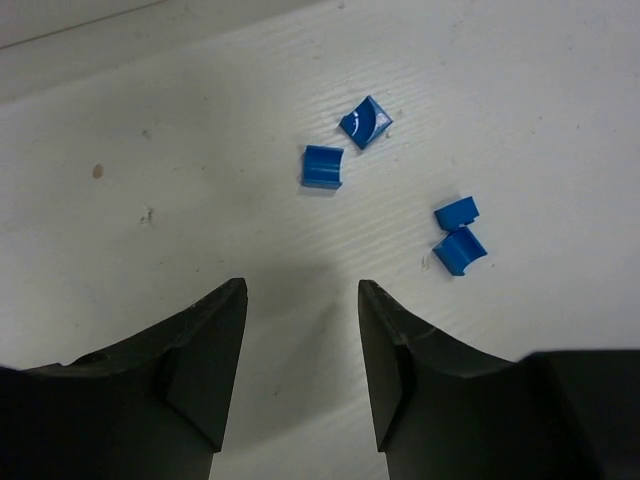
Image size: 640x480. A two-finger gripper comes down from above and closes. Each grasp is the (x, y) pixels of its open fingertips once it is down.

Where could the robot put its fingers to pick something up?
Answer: [[456, 297], [458, 179]]

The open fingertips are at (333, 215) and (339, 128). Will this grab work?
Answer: Yes

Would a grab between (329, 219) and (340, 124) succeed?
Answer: Yes

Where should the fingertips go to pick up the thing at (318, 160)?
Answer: [[314, 109], [332, 230]]

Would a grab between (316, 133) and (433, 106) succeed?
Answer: No

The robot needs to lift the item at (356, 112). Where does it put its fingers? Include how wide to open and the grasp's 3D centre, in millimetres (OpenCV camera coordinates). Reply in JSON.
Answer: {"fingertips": [[340, 77], [394, 168]], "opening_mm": 47, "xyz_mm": [20, -54, 173]}

